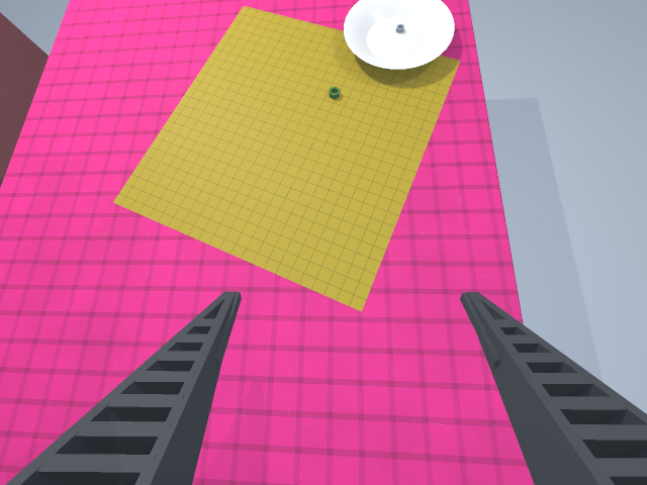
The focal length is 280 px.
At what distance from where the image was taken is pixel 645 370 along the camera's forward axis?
0.998 meters

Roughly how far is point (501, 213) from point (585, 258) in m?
1.187

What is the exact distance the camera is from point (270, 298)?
0.296 m

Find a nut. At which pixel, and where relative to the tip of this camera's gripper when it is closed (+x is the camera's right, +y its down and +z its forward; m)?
(336, 91), offset (0.005, -0.217, 0.245)

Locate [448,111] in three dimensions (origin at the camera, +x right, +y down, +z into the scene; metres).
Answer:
(0.153, -0.161, 0.342)

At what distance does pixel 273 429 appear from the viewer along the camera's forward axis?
0.860 feet

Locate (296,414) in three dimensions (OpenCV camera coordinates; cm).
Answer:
(-2.5, 16.3, 26.4)

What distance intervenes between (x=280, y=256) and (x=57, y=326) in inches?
10.08

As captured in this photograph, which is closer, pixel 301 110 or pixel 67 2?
pixel 301 110

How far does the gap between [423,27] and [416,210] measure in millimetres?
263

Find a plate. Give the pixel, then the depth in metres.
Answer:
(392,45), 0.371 metres

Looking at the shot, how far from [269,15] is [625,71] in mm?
1853

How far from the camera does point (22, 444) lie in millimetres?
275

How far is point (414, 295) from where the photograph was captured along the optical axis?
28.6 cm

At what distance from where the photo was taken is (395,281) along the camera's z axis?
291 millimetres

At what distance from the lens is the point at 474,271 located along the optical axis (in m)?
0.288

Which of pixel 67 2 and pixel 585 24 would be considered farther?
pixel 67 2

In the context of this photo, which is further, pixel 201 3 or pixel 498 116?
pixel 498 116

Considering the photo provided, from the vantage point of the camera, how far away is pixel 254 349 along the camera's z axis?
0.929ft
